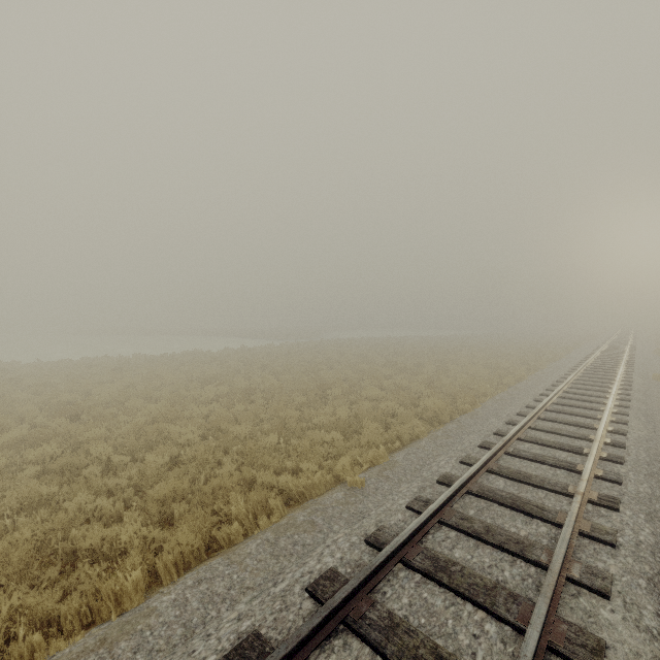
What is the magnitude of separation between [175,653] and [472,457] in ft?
19.4

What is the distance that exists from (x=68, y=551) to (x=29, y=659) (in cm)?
202

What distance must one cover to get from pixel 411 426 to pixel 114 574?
317 inches

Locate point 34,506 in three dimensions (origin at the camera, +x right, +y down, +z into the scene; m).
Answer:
(-5.54, 3.32, 6.19)

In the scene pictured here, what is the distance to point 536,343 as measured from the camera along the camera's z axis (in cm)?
3378

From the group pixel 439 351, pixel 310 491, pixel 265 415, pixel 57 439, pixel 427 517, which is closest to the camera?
pixel 427 517

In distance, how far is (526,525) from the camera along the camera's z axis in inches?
191

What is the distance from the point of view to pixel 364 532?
470cm

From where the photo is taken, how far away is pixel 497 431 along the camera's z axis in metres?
8.48

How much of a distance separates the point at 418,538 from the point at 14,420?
13.2m

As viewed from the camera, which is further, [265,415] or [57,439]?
[265,415]

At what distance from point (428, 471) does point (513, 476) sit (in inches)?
59.6

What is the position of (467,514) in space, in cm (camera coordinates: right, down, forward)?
(214, 286, 513)

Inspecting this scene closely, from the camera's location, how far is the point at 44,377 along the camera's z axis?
16.5 meters

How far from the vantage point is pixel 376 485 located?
6270mm

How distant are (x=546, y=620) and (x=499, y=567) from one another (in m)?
0.91

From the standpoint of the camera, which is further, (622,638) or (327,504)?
(327,504)

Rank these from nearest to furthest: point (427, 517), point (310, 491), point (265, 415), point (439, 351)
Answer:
point (427, 517) < point (310, 491) < point (265, 415) < point (439, 351)

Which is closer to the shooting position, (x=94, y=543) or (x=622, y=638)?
(x=622, y=638)

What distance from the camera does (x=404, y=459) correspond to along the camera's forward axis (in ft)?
24.2

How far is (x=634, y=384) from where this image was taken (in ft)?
46.8

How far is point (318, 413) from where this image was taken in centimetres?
1091

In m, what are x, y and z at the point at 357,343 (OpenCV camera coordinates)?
(2.84, 1.45, 34.34)
